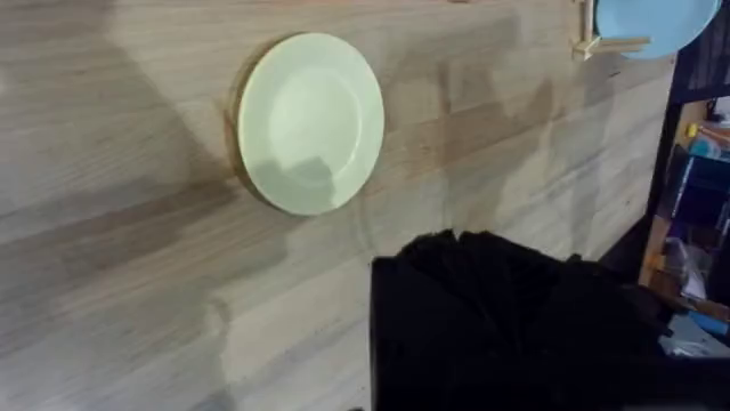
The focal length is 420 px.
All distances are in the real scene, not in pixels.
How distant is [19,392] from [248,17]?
220mm

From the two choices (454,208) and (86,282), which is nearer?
(86,282)

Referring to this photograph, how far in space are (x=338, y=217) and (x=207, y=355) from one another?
128mm

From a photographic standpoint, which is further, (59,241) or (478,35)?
(478,35)

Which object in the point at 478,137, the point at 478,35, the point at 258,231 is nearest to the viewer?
the point at 258,231

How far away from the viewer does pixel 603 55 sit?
578mm

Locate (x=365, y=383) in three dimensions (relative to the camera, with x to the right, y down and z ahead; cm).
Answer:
(0.4, 16.0, 38.3)

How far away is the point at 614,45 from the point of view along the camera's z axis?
502mm

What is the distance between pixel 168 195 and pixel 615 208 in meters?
0.815

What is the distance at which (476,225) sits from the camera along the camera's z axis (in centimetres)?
45.3

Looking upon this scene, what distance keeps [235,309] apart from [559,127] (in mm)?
463

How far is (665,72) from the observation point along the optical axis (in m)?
0.802

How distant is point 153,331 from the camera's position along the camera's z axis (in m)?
0.236

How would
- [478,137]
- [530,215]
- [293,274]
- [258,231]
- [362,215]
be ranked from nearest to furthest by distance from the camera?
1. [258,231]
2. [293,274]
3. [362,215]
4. [478,137]
5. [530,215]

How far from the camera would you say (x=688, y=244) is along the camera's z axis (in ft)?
6.483

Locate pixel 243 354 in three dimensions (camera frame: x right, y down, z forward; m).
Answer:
(-0.080, 0.098, 0.283)

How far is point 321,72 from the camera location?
0.268 m

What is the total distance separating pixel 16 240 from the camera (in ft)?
0.604

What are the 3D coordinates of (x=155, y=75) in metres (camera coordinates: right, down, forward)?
(-0.102, -0.066, 0.206)

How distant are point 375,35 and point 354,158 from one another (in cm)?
8.7

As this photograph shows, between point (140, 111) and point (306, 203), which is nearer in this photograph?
point (140, 111)

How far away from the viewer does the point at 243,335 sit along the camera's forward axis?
27.9cm

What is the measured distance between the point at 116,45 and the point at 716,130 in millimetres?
2275
